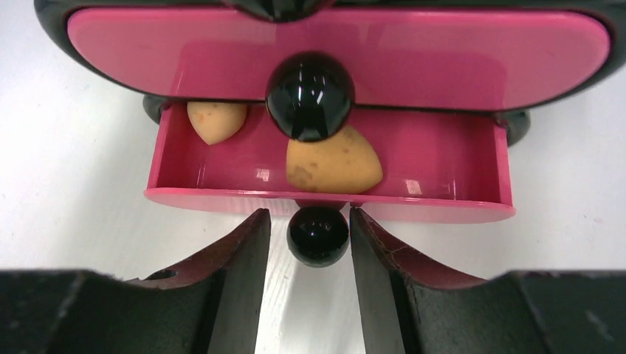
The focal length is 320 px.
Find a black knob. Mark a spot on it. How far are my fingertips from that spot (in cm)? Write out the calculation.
Where the fingertips would meet: pixel (308, 214), depth ≈ 15.0 cm
Black knob: pixel (309, 101), depth ≈ 9.8 cm
Ahead = object depth - fingertip depth = 9.8 - 15.0 = -5.2 cm
Right of the fingertips ≈ 0.1 cm
Down from the fingertips ≈ -4.0 cm
Straight-line distance = √(ahead² + right² + down²) = √((-5.2)² + 0.1² + (-4.0)²) = 6.6 cm
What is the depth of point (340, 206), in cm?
15.0
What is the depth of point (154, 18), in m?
0.096
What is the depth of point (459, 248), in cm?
17.7
